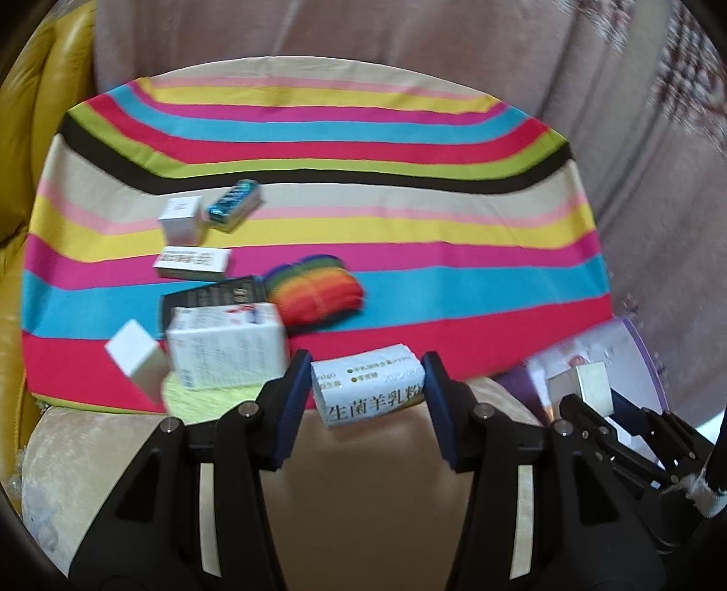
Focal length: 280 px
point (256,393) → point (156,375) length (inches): 3.0
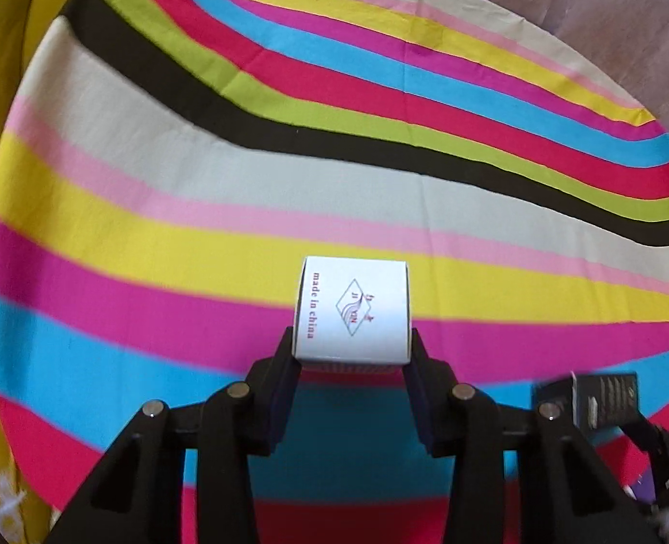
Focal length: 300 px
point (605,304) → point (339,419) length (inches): 10.2
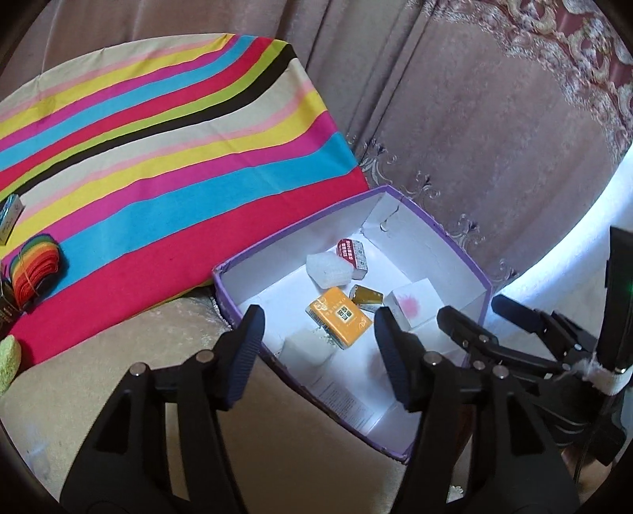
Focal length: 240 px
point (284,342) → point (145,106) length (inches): 20.0
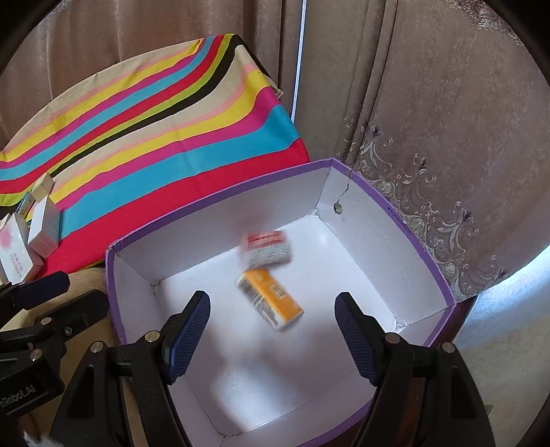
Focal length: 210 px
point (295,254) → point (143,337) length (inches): 10.0
